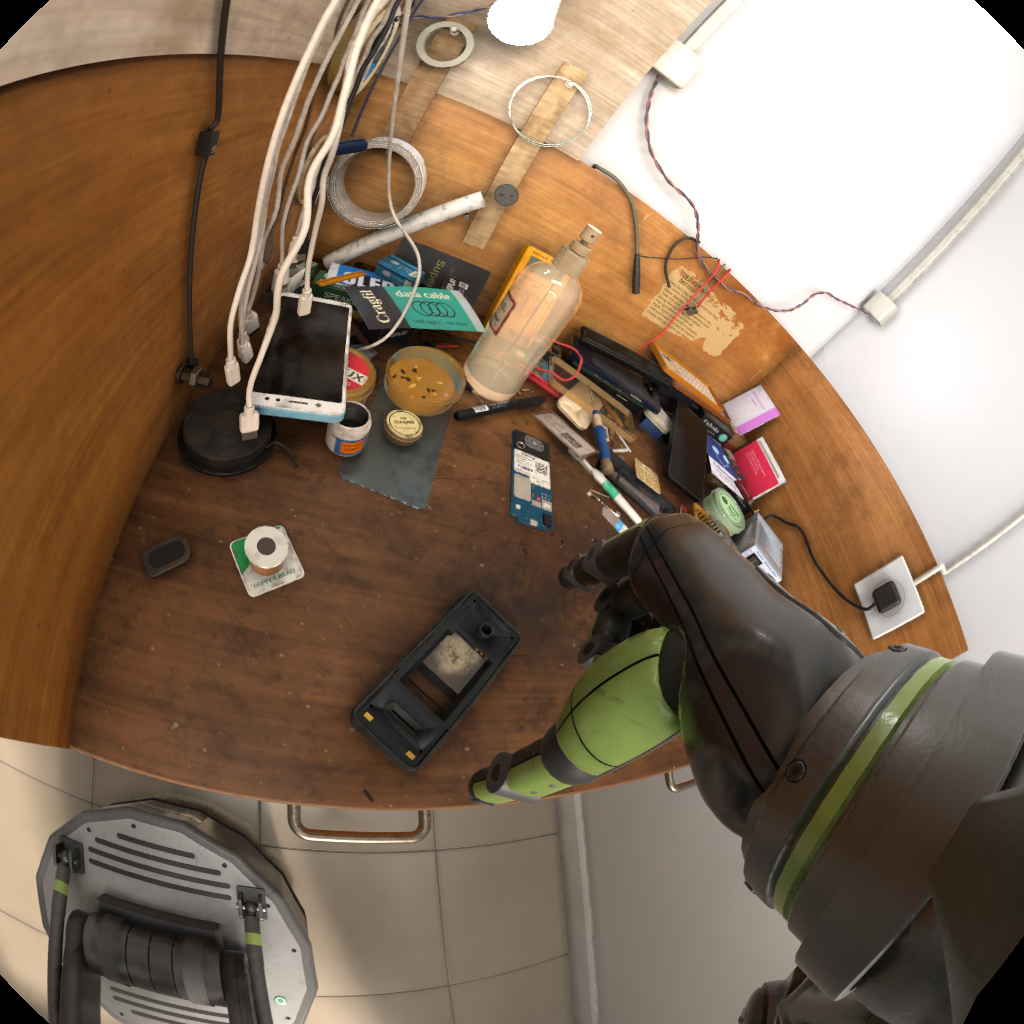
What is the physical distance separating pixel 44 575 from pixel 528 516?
13.69 inches

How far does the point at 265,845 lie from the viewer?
56.5cm

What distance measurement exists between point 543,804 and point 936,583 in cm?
102.2

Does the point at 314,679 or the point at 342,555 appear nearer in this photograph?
the point at 314,679

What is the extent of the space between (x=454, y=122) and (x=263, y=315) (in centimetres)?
29.6

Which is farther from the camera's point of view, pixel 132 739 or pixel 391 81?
pixel 391 81

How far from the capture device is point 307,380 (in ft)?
0.879

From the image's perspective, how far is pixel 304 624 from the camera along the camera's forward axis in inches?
8.77

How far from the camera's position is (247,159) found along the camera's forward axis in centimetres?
16.2

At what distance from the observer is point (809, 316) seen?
1.794ft

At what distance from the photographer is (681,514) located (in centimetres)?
13.2

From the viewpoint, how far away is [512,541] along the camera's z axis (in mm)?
342

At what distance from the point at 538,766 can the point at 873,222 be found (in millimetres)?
840

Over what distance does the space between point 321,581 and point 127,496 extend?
0.475ft

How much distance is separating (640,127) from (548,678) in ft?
1.965

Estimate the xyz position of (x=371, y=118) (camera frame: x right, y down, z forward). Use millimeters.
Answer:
(-154, -431, 291)

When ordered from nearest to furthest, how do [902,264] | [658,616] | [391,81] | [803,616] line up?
[803,616]
[658,616]
[391,81]
[902,264]

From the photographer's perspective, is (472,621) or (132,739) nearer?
(132,739)

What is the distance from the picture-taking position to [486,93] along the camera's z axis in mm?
280

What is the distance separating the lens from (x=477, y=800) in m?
0.136

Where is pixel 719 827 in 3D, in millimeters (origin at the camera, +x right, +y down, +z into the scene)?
(386, 586, 548)

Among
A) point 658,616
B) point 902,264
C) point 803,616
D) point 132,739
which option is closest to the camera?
point 803,616

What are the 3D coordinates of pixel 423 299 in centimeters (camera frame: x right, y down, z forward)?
(-9.4, -22.6, 39.6)
